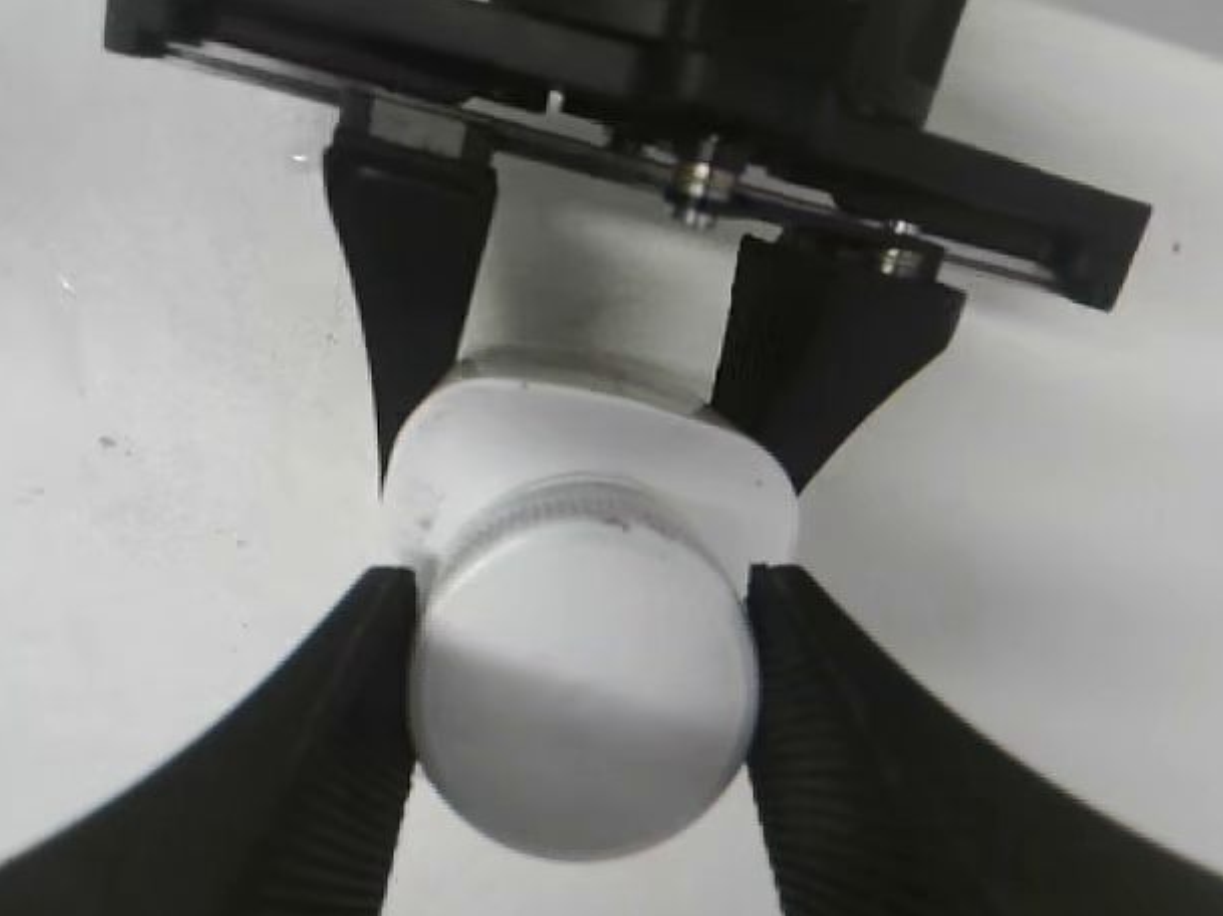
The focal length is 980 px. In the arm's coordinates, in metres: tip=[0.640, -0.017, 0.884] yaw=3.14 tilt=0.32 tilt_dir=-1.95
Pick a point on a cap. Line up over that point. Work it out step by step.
Cap: pixel (583, 688)
Where the gripper would land: (585, 645)
Offset right in the picture ≈ -0.003 m
Offset up in the picture ≈ 0.004 m
Picture right, in the arm's axes = (cos(yaw), sin(yaw)) = (cos(3.14), sin(3.14)) = (-1.000, 0.002)
Picture up, in the arm's axes = (-sin(yaw), cos(yaw)) = (-0.002, -1.000)
Move = offset right · picture right + offset up · picture up = -0.003 · (-1.000, 0.002) + 0.004 · (-0.002, -1.000) = (0.003, -0.004) m
New position = tip + move = (0.640, -0.017) + (0.003, -0.004) = (0.643, -0.021) m
Length of the move = √(0.003² + (-0.004)²) = 0.005 m
Lined up before the move (within 0.02 m)? 0.005 < 0.02, so yes
